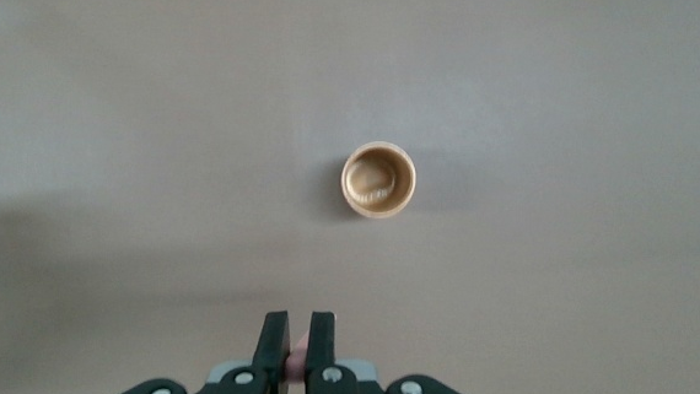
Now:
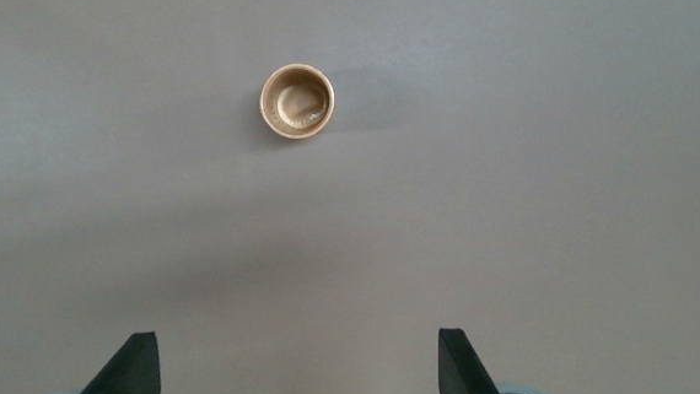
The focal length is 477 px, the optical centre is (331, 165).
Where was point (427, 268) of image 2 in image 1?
[482, 359]
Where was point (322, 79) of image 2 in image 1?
[405, 160]
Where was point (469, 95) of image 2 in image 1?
[536, 186]
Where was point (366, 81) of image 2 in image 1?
[435, 163]
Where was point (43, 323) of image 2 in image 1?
[78, 377]
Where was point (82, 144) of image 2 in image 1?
[148, 197]
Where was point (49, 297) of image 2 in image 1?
[89, 350]
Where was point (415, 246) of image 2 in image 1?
[471, 334]
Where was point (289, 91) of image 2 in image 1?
[359, 166]
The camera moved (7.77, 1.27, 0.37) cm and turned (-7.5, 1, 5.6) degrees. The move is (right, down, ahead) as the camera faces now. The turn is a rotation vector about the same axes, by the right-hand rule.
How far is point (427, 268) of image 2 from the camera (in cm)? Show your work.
Match in image 1: (482, 359)
Lens distortion: small
With the camera's turn undone = (482, 359) rotated by (7.5, -1, -5.6) degrees = (481, 275)
Shift in x = 481 − 427 = 54 px
Pixels from centre = 481 − 331 = 150 px
Depth = (focal length × move right − pixels from centre × move ahead) ÷ shift = (477 × 7.77 − 150 × 0.37) ÷ 54 = (3706.29 − 55.5) ÷ 54 = 3650.79 ÷ 54 = 67.6 cm
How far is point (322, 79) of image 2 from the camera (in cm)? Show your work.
Match in image 1: (405, 160)
Lens distortion: small
With the camera's turn undone = (405, 160) rotated by (7.5, -1, -5.6) degrees = (393, 90)
Shift in x = 393 − 322 = 71 px
Pixels from centre = 393 − 331 = 62 px
Depth = (focal length × move right − pixels from centre × move ahead) ÷ shift = (477 × 7.77 − 62 × 0.37) ÷ 71 = (3706.29 − 22.94) ÷ 71 = 3683.35 ÷ 71 = 51.9 cm
